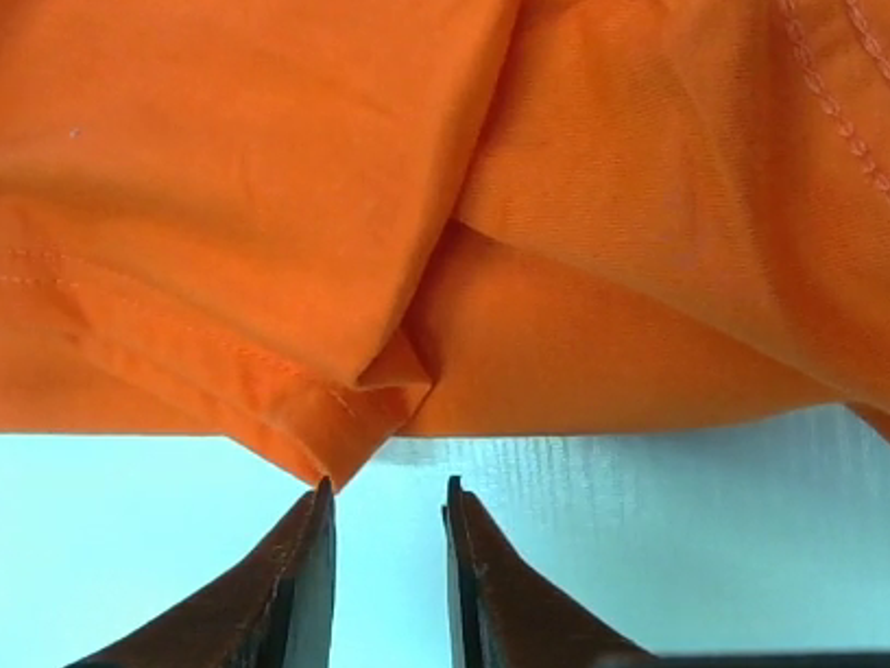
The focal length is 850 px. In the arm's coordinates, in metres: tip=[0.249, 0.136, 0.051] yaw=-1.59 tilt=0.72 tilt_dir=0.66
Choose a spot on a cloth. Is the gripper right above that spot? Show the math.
Cloth: at (310, 164)
Where the gripper would land: (467, 442)
Offset right in the image ≈ -0.023 m
Offset up in the image ≈ 0.057 m
Image right, in the arm's axes = (cos(yaw), sin(yaw)) = (cos(-1.59), sin(-1.59)) = (-0.019, -1.000)
Image up, in the arm's axes = (-sin(yaw), cos(yaw)) = (1.000, -0.019)
Move = offset right × image right + offset up × image up = -0.023 × (-0.019, -1.000) + 0.057 × (1.000, -0.019) = (0.057, 0.022) m
Target = tip + move = (0.249, 0.136) + (0.057, 0.022) = (0.306, 0.158) m
Distance to move = √(0.057² + 0.022²) = 0.061 m
Lined up (within 0.02 m)? 0.061 ≥ 0.02, so no
